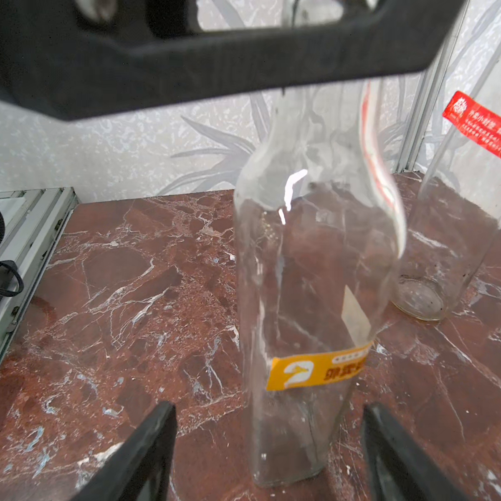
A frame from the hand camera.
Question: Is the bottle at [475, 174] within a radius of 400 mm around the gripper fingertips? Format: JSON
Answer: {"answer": true}

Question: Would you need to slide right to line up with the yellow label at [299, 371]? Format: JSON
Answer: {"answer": true}

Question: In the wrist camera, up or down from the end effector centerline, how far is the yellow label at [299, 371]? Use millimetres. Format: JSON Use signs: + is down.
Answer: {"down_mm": -3}

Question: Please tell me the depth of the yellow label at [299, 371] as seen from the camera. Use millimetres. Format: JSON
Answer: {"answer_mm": 106}

